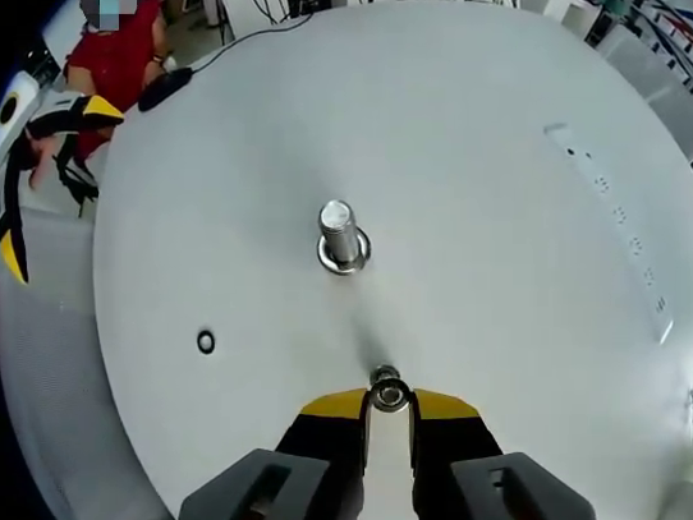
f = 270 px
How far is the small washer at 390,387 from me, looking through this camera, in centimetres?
approximately 12.1 centimetres

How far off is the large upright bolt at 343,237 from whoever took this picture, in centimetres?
approximately 14.5 centimetres

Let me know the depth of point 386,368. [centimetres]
approximately 17.5 centimetres

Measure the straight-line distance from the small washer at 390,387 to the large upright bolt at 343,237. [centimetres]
approximately 8.2 centimetres

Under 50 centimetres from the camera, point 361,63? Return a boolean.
true

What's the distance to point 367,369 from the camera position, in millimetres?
approximately 177 millimetres

